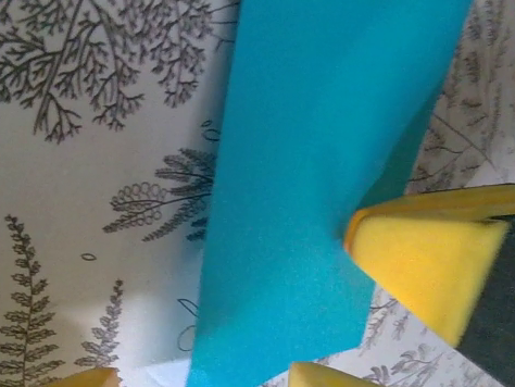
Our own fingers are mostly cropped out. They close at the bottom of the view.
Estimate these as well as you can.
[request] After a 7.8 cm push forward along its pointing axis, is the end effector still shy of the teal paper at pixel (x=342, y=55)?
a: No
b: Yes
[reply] a
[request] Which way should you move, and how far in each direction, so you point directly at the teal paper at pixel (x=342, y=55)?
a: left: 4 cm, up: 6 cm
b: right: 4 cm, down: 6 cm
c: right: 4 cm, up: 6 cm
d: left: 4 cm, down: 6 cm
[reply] c
